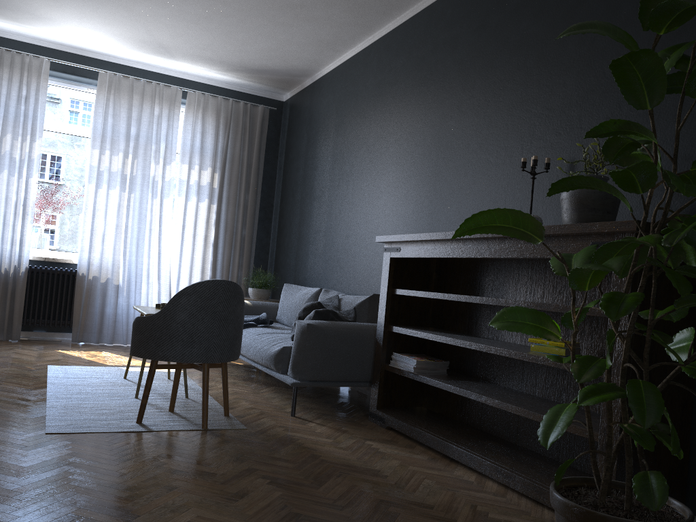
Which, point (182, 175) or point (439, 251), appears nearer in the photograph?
point (439, 251)

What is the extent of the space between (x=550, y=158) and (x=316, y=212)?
3.13 m

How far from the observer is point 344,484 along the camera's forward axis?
101 inches

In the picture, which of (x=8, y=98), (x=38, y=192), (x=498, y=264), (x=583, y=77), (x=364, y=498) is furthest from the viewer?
(x=38, y=192)

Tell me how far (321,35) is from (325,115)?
900mm

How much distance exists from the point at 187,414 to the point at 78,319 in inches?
125

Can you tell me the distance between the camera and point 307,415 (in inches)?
149

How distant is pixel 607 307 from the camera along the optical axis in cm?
157

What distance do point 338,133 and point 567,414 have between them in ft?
14.5

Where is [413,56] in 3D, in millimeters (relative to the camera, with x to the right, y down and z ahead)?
(498, -1628, 4572)

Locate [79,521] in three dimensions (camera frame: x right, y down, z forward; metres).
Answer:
(-0.87, 0.82, 1.96)

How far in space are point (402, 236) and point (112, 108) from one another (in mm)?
4078

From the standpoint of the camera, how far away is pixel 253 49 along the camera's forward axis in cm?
576

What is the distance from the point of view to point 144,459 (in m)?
2.65

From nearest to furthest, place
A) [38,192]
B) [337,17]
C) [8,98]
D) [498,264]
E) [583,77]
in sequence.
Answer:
[583,77]
[498,264]
[337,17]
[8,98]
[38,192]

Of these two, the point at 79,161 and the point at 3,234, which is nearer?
the point at 3,234

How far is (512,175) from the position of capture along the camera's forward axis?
3.45 metres

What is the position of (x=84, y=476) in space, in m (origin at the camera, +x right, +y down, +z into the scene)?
(-1.03, 0.81, 2.37)

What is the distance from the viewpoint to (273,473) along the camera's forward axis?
2616 millimetres

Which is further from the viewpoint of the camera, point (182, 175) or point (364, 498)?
point (182, 175)

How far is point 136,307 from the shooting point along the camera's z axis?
14.1 ft

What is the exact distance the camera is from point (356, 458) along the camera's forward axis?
2.96 metres

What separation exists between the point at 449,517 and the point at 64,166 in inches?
223
